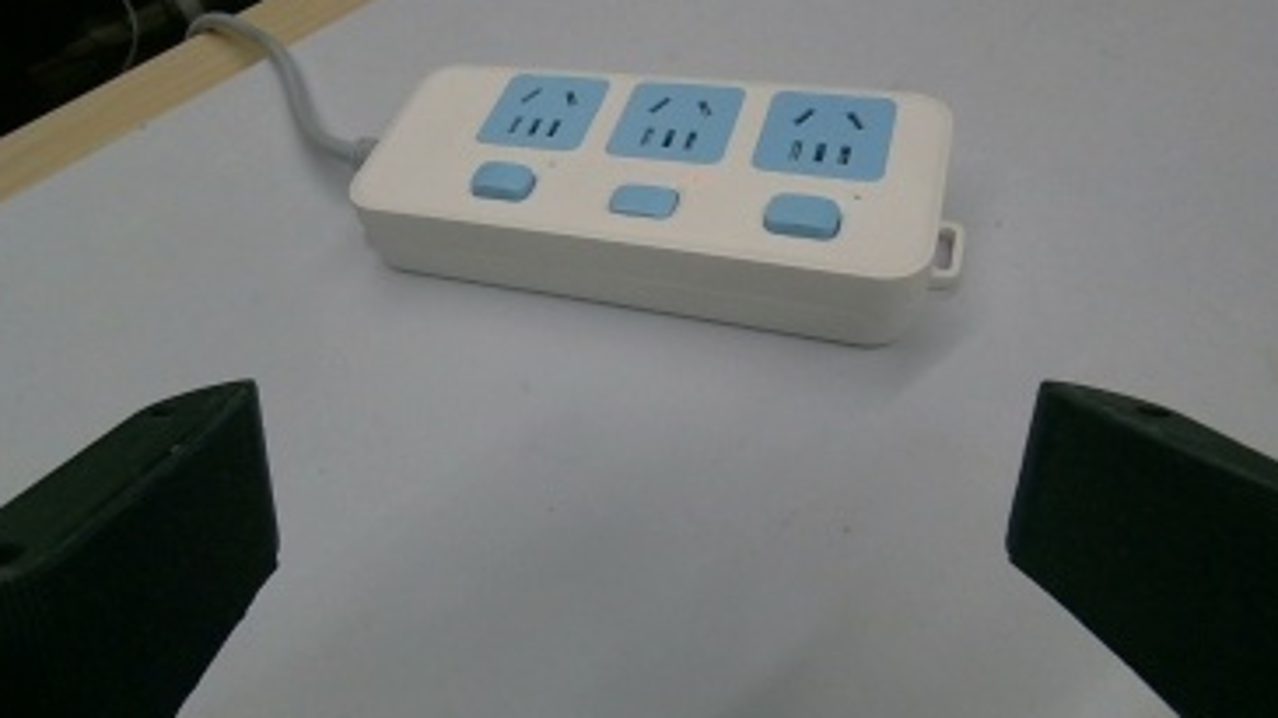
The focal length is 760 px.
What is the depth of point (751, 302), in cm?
20.1
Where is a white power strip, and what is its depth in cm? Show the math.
Pixel: (726, 201)
Edges: (356, 181), (939, 222)
Apparent size = √((939 - 356)² + (222 - 181)²) = 584 px
Actual size ≈ 16.3 cm
Depth = focal length × actual size / apparent size = 760 × 16.3 / 584 = 21.2 cm
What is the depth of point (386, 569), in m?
0.190
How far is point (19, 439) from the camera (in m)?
0.234
